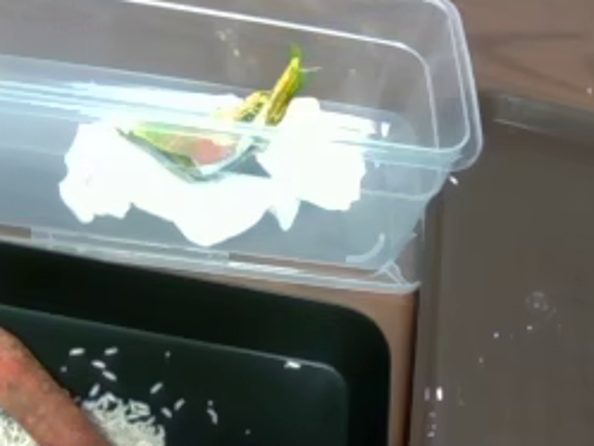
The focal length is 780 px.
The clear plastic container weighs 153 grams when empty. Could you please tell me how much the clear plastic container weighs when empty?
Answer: The clear plastic container weighs 153 grams when empty.
Tell me the distance from the viewpoint to the spot at pixel x=156, y=244. In centimetres, please.
Answer: 41.2
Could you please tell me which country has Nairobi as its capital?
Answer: Nairobi is the capital of Kenya.
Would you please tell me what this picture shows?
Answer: A clear plastic container holding crumpled white material and a yellow-green wrapper-like item sits beside a black tray with scattered white grains on a brown surface.
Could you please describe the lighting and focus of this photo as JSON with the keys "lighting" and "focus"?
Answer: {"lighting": "bright, with overexposed white areas", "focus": "somewhat soft"}
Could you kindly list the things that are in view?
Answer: In view are a clear plastic container, crumpled white material, a shiny yellow-green item, a black tray, white rice-like grains and part of a reddish-brown object.
What distance is the spot at pixel x=127, y=239 from the camera at? In centimetres, please.
Answer: 41.1
